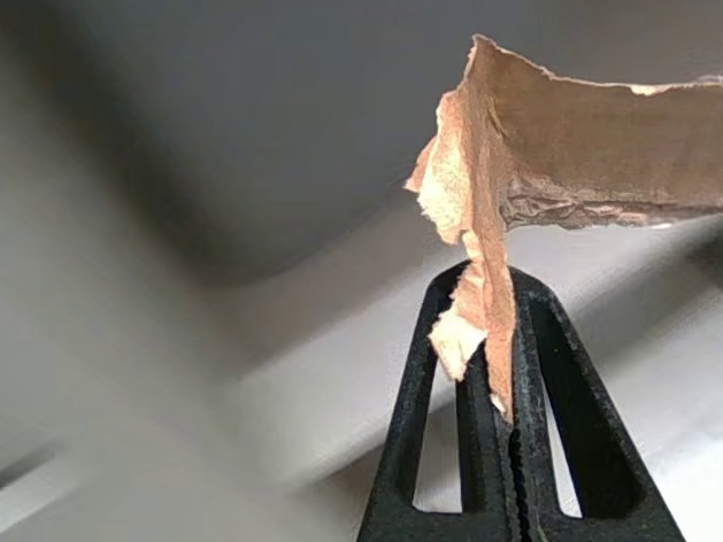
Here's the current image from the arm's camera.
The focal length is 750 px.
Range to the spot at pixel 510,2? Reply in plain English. The distance from the camera to the spot at pixel 510,2 is 0.376 metres.
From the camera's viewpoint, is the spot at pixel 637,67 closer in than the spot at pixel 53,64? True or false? false
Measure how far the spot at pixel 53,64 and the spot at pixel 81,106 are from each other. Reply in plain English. distance from the spot at pixel 53,64 to the spot at pixel 81,106 is roughly 0.019 metres
